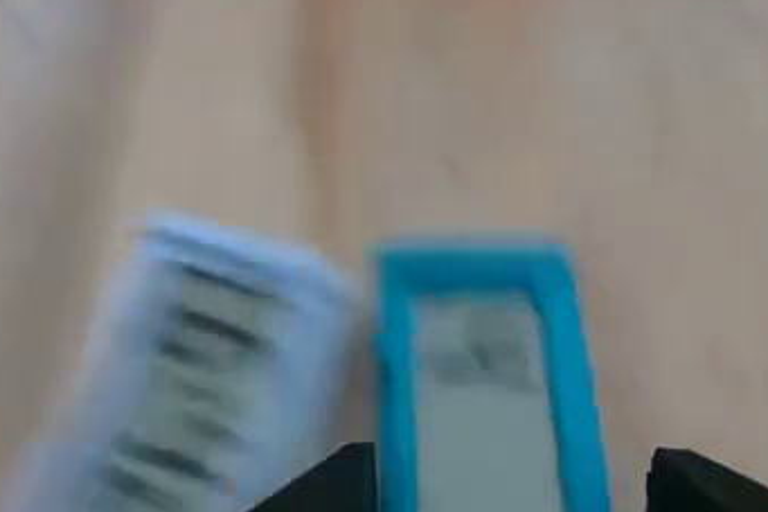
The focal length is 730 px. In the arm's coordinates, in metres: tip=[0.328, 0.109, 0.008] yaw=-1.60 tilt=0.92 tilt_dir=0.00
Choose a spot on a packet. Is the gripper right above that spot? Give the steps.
Packet: at (480, 434)
Going straight down, the gripper lands at: (510, 479)
Gap right in the picture ≈ -0.004 m
Gap up in the picture ≈ 0.008 m
Picture right, in the arm's axes = (cos(yaw), sin(yaw)) = (cos(-1.60), sin(-1.60)) = (-0.029, -1.000)
Picture up, in the arm's axes = (-sin(yaw), cos(yaw)) = (1.000, -0.029)
Move = gap right · picture right + gap up · picture up = -0.004 · (-0.029, -1.000) + 0.008 · (1.000, -0.029) = (0.008, 0.004) m
New position = tip + move = (0.328, 0.109) + (0.008, 0.004) = (0.336, 0.113) m
Length of the move = √(0.008² + 0.004²) = 0.009 m
Lined up (within 0.02 m)? 0.009 < 0.02, so yes
